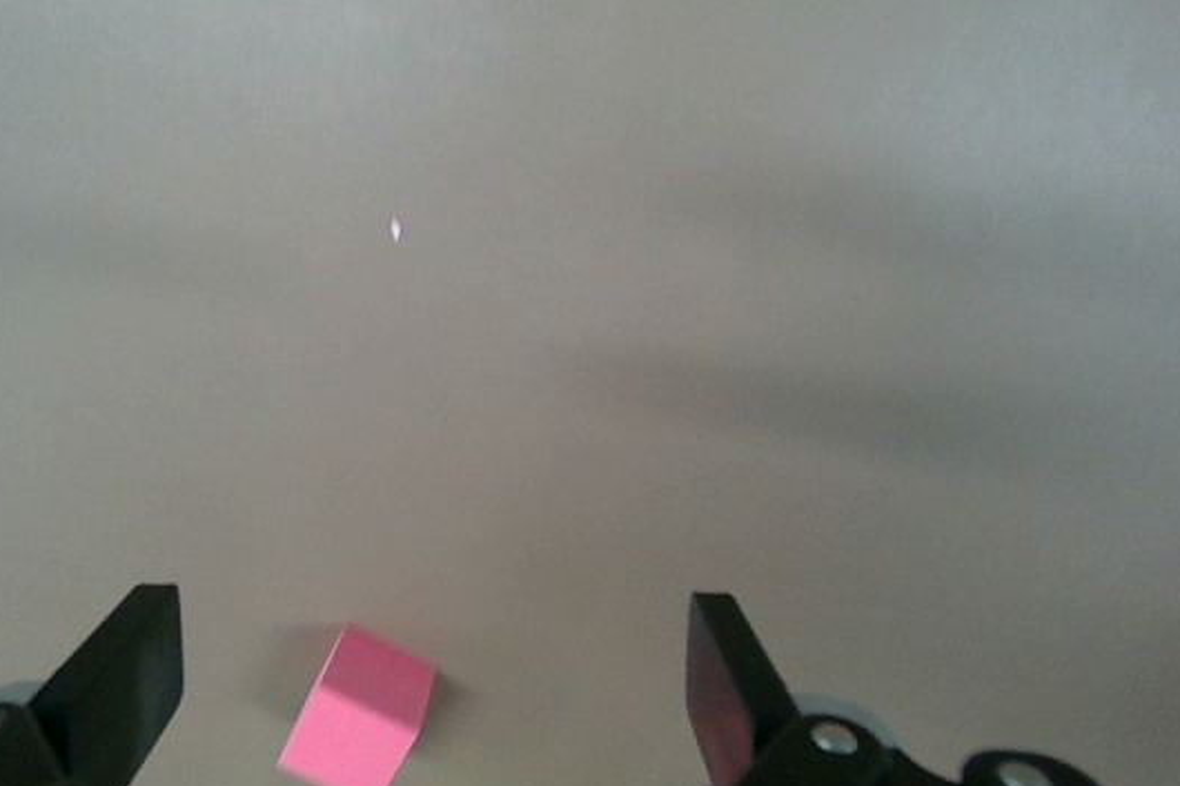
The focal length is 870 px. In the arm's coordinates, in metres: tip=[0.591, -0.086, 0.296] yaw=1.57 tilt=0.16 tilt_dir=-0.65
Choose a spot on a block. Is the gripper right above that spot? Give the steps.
Block: pixel (361, 718)
Where the gripper would land: (525, 305)
Offset right in the image ≈ -0.089 m
Offset up in the image ≈ -0.219 m
Image right, in the arm's axes = (cos(yaw), sin(yaw)) = (cos(1.57), sin(1.57)) = (0.001, 1.000)
Image up, in the arm's axes = (-sin(yaw), cos(yaw)) = (-1.000, 0.001)
Move = offset right × image right + offset up × image up = -0.089 × (0.001, 1.000) + (-0.219) × (-1.000, 0.001) = (0.219, -0.089) m
Goal = tip + move = (0.591, -0.086) + (0.219, -0.089) = (0.810, -0.175) m
Length of the move = √(0.219² + (-0.089)²) = 0.236 m
Lined up (within 0.02 m)? 0.236 ≥ 0.02, so no
